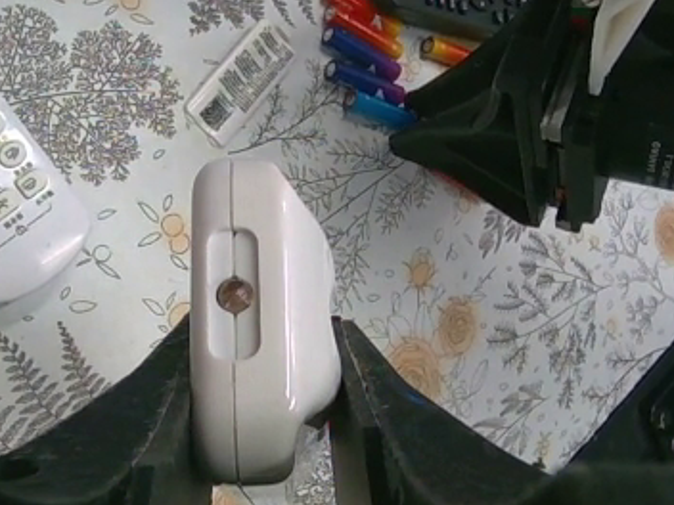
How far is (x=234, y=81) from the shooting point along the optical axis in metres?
0.309

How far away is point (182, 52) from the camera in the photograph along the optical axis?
299 mm

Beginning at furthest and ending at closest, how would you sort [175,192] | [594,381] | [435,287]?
[594,381], [435,287], [175,192]

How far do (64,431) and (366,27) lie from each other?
294mm

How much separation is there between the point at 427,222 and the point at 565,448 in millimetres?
166

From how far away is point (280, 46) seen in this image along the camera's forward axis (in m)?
0.320

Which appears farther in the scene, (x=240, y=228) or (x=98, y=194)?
(x=98, y=194)

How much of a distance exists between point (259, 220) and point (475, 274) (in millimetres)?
309

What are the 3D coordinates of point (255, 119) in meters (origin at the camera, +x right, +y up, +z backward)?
(-0.035, 0.057, -0.320)

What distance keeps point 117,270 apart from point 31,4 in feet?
0.333

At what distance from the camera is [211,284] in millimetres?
103

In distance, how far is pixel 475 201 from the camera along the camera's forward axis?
40.5cm

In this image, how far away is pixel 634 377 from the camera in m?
0.492

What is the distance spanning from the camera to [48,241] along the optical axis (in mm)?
241

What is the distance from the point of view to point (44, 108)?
0.263 metres

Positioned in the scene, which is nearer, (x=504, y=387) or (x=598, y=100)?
(x=598, y=100)

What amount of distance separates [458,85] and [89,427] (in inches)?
10.90

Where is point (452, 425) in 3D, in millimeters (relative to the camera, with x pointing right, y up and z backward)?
(14, -21, -92)

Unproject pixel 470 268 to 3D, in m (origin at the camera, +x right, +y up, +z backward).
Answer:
(0.069, -0.008, -0.399)

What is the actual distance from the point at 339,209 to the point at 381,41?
0.272ft

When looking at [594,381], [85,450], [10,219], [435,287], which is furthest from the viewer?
[594,381]

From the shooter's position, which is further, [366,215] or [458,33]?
[458,33]

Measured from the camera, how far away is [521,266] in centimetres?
42.6
